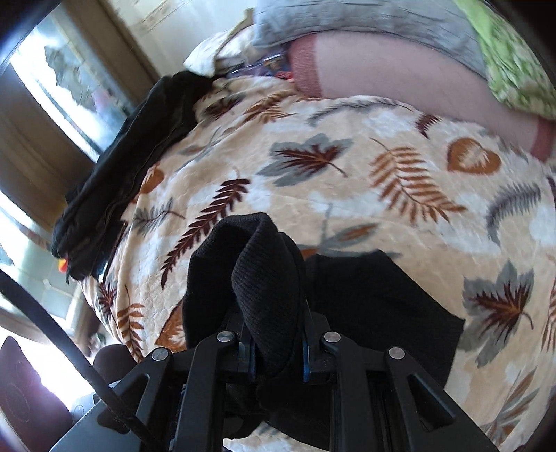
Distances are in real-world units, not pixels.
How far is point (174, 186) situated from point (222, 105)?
313 mm

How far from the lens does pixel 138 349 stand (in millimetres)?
264

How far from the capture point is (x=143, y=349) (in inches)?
10.12

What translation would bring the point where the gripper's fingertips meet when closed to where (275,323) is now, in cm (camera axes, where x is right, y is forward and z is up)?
(-0.1, -5.2, 0.4)

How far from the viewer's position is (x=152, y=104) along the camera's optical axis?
398 millimetres

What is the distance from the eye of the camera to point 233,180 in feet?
1.170

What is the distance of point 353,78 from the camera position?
0.375 metres

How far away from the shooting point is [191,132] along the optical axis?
1.633 ft

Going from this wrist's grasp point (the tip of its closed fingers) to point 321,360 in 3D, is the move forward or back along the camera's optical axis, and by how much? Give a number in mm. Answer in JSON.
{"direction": "back", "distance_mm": 61}

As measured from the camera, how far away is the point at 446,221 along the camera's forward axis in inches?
8.43

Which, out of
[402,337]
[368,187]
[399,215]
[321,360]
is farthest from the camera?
[368,187]

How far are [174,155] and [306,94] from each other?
380 millimetres

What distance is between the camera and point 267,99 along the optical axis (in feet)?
1.487

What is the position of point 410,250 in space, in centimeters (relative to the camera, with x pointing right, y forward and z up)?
(16.4, 22.0, -1.3)

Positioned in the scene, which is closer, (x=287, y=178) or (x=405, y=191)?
(x=405, y=191)

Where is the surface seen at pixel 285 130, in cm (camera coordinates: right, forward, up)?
(2.2, 39.2, 21.9)

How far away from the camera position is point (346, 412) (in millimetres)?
42

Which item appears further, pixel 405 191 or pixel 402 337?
pixel 405 191

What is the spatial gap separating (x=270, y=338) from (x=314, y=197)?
0.244 meters

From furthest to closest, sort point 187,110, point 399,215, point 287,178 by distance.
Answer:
point 187,110, point 287,178, point 399,215

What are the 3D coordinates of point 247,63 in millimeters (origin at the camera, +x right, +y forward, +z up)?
(-77, 460, 510)

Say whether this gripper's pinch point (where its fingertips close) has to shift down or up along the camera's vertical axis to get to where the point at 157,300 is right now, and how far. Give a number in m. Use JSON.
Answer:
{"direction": "down", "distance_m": 0.057}

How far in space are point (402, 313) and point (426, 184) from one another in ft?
0.633

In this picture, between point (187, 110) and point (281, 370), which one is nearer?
point (281, 370)

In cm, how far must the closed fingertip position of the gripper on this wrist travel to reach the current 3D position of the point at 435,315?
17.6

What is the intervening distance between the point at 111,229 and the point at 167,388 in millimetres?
509

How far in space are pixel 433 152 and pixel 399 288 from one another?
0.835ft
